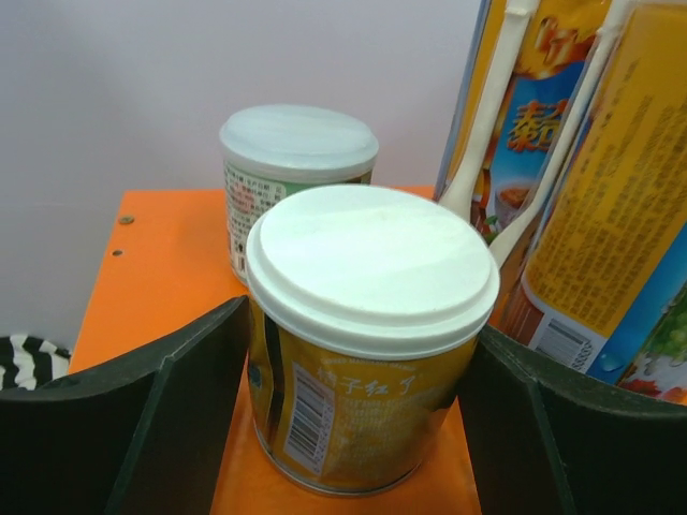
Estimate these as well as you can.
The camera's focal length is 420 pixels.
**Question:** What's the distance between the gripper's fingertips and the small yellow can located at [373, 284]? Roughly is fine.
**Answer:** 6 cm

